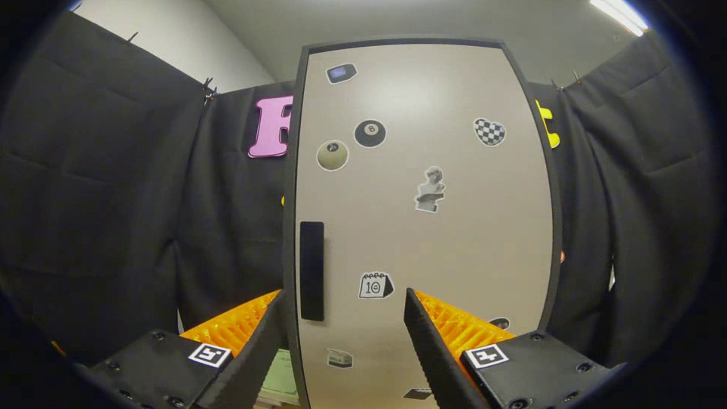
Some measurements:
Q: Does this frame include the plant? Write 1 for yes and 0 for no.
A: 0
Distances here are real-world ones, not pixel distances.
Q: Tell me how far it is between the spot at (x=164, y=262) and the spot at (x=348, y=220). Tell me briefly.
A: Roughly 102.9 centimetres.
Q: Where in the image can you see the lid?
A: I can't find the lid in this picture.
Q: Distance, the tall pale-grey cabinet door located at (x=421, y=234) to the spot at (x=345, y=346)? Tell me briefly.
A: Estimated: 20.7 centimetres.
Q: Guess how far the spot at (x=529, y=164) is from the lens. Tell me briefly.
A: 26.8 centimetres from the camera.
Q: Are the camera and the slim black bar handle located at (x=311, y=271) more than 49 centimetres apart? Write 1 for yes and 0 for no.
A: 0
